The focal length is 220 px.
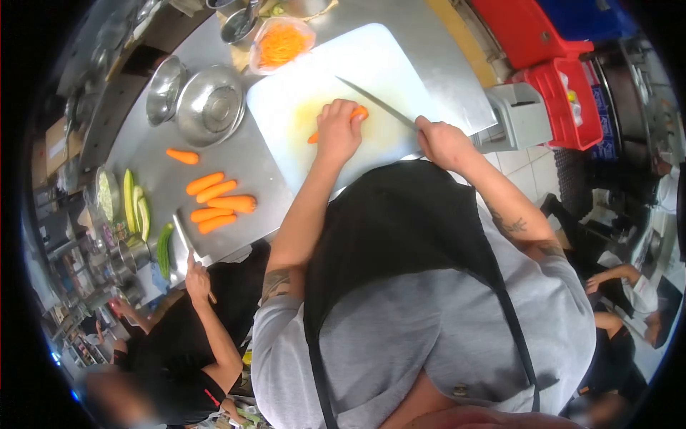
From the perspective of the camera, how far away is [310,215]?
0.374 meters

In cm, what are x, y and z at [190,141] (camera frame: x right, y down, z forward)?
(-48.6, -20.3, 47.4)

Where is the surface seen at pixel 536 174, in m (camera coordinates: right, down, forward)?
(1.343, -0.279, 1.241)

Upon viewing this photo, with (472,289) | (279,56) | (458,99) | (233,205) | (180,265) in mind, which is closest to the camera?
(472,289)

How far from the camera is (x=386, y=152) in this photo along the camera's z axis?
49.3 cm

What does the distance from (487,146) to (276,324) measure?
4.094 ft

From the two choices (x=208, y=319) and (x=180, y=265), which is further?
(x=180, y=265)

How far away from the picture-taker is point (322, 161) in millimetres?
404

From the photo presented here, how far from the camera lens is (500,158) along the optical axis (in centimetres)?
124.6

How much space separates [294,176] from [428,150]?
30.9cm

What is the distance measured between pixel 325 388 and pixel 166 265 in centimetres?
83.6

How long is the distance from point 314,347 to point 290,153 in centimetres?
42.5

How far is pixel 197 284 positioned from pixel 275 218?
344 mm

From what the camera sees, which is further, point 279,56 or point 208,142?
point 208,142

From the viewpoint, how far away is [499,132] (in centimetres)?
119.5

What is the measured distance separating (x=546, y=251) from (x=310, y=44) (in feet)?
2.103

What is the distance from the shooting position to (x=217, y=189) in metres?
0.522

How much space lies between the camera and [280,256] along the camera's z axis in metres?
0.347

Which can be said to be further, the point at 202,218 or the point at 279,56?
the point at 202,218

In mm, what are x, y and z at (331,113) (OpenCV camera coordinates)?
(-53, -191, 398)

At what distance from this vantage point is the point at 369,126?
47.4 centimetres

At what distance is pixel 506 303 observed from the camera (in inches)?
6.12

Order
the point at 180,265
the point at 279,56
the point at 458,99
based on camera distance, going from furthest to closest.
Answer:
the point at 180,265, the point at 458,99, the point at 279,56
